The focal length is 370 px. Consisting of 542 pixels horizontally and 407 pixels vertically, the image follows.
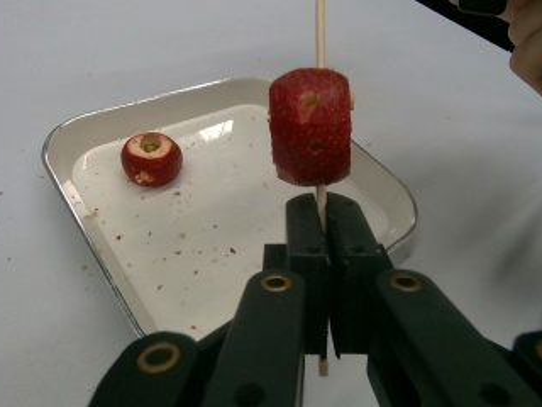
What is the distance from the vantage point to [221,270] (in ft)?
0.539

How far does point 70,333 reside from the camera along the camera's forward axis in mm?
140

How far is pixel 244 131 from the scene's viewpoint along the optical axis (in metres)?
0.233

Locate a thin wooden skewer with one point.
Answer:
[320, 34]

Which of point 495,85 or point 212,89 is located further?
point 495,85

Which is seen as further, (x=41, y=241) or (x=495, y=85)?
(x=495, y=85)

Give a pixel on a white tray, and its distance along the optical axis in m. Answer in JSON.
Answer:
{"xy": [149, 245], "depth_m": 0.167}

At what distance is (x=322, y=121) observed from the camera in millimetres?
73

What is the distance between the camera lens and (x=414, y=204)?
19.0 centimetres

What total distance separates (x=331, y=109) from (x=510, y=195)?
0.224 m

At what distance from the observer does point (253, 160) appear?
0.216m

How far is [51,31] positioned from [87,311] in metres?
0.236

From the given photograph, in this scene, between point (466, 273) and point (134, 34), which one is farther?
point (134, 34)

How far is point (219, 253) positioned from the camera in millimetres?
170

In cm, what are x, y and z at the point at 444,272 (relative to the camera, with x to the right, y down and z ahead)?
(9.0, 3.6, 18.8)

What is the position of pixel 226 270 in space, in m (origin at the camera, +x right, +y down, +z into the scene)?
(-0.020, 0.030, 0.165)

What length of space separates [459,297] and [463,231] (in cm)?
4.7

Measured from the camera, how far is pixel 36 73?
24.1 centimetres
